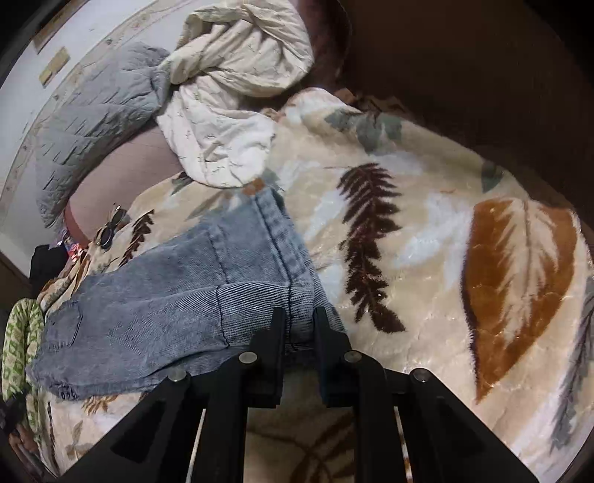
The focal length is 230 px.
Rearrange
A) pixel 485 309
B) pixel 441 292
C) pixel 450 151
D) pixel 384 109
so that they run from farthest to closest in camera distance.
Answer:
pixel 384 109 > pixel 450 151 > pixel 441 292 > pixel 485 309

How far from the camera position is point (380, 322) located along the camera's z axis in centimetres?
14.0

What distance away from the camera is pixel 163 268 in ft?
0.469

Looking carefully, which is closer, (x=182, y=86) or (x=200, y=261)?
(x=200, y=261)

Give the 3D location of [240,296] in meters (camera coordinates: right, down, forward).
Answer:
(-0.030, 0.029, 0.115)

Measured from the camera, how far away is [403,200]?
193 millimetres

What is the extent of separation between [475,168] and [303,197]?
7.67 inches

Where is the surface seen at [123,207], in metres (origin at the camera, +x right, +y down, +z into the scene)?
(-0.467, -0.101, 0.479)

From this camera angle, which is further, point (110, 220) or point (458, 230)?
point (110, 220)

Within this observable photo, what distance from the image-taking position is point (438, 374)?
0.098 m

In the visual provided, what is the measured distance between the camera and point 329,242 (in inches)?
7.86

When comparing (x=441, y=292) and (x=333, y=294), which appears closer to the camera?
(x=441, y=292)

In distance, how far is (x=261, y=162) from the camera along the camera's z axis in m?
0.321

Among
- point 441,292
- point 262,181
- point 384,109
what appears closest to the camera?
point 441,292

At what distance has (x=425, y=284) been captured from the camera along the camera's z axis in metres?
0.140

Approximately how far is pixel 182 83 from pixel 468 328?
0.642m

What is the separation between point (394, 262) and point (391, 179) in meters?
0.106

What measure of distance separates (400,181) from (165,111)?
20.30 inches

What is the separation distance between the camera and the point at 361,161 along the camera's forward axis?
261 millimetres

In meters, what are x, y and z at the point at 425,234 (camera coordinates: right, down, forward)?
(0.092, -0.006, 0.145)

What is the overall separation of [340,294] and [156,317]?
0.135m

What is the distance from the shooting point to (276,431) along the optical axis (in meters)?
0.106

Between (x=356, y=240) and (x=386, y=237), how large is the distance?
0.090 feet
